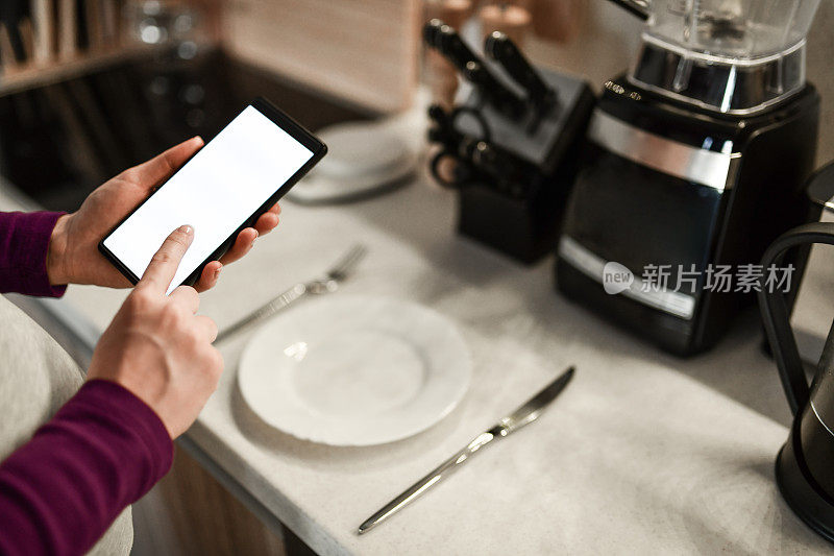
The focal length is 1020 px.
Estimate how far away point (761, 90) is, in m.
0.724
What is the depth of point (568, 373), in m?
0.769
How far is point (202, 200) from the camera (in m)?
0.719
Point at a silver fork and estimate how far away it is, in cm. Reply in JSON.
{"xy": [300, 292], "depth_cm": 86.6}
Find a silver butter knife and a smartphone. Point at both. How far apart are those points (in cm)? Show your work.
Silver butter knife: at (471, 448), depth: about 70.9 cm
Smartphone: at (217, 192), depth: about 71.9 cm
Offset across the image: about 25.3 cm
Depth offset = 71.9 - 70.9 = 1.0 cm
Total distance = sqrt(offset across the image^2 + depth offset^2) = sqrt(25.3^2 + 1.0^2) = 25.3 cm
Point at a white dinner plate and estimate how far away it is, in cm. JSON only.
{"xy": [354, 370], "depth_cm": 77.4}
